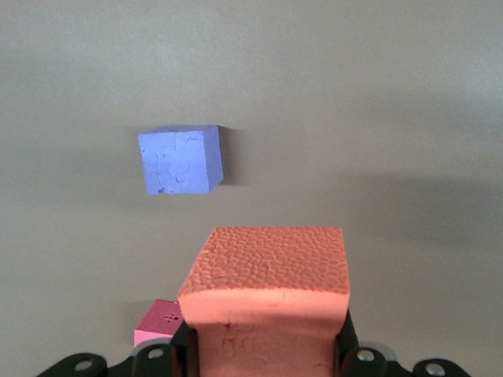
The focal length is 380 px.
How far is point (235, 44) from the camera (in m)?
0.378
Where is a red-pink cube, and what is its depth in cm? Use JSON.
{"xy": [156, 323], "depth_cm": 42.3}
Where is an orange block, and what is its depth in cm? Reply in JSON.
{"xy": [266, 266], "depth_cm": 14.7}
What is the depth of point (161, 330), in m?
0.414
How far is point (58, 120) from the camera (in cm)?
40.9
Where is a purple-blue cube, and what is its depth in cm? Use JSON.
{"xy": [182, 159], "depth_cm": 35.4}
